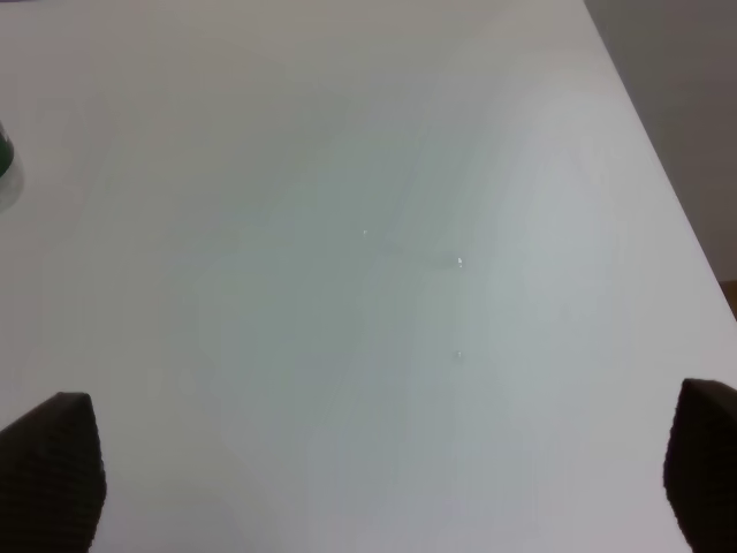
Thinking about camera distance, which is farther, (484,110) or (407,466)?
(484,110)

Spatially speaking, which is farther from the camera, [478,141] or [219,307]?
[478,141]

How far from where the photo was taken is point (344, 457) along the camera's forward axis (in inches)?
13.50

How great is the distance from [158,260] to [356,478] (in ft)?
0.575

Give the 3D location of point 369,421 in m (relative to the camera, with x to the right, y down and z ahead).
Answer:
(-0.001, 0.073, 0.356)

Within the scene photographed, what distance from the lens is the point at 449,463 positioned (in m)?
0.344

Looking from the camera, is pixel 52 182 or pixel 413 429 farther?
pixel 52 182

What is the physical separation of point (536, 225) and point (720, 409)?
351mm

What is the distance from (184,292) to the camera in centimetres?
39.9

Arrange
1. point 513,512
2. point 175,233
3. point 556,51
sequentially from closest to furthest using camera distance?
point 513,512
point 175,233
point 556,51

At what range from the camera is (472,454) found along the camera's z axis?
1.144 feet

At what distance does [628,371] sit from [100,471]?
32.5cm

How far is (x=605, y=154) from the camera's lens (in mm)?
500

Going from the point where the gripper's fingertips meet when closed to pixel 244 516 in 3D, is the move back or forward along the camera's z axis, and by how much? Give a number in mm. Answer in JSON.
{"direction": "forward", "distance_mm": 202}

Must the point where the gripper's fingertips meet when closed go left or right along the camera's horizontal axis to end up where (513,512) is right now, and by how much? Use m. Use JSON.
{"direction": "right", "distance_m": 0.064}

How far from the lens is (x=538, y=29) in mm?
597

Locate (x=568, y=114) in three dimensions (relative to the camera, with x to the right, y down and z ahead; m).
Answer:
(0.147, -0.121, 0.527)

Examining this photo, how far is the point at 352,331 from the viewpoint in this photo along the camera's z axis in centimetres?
39.0

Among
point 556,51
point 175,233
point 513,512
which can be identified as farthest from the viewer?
point 556,51

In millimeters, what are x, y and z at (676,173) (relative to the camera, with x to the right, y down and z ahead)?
(376, -128, 872)

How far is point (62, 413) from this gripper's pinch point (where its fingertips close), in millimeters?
51

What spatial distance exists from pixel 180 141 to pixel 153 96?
5.4 cm

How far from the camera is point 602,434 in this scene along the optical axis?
1.182ft

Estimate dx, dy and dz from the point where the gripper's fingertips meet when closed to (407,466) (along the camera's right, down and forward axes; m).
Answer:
(0.015, 0.062, 0.222)

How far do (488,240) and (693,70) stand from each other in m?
0.454

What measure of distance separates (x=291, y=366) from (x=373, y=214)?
4.85 inches

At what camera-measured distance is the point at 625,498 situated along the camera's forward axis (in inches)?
13.38
